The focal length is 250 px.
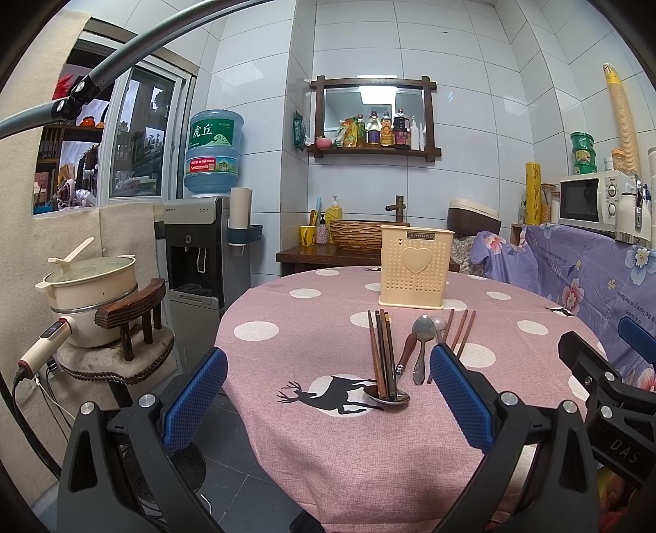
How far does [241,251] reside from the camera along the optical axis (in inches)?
39.50

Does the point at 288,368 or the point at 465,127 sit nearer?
the point at 288,368

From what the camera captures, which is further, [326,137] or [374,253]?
[326,137]

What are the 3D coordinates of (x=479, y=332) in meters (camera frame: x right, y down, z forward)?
(0.250, 0.095, 0.356)

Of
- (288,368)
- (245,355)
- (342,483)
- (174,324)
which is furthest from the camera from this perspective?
(174,324)

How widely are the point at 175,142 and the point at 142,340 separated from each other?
1.015 m

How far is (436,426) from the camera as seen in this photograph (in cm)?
18.0

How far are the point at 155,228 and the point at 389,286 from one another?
3.382ft

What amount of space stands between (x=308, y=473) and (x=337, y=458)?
3.0 cm

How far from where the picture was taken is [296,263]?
3.670 ft

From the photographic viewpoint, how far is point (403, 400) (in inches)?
8.26

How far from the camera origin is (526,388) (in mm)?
202

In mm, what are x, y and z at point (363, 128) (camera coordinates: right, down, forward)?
(198, -835, 1247)

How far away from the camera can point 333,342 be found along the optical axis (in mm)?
344

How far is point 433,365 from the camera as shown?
0.348 ft

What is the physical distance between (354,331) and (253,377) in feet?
0.579

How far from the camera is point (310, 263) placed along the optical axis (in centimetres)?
111.2
